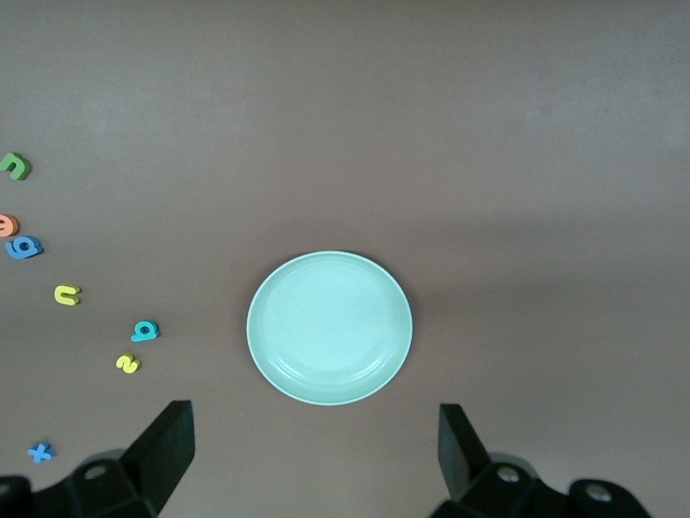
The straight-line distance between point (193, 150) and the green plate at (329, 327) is 26 centimetres.
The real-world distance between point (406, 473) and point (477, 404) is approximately 14 centimetres.
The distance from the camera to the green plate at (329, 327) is 52 centimetres.
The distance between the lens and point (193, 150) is 47 centimetres.
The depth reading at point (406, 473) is 58 centimetres.
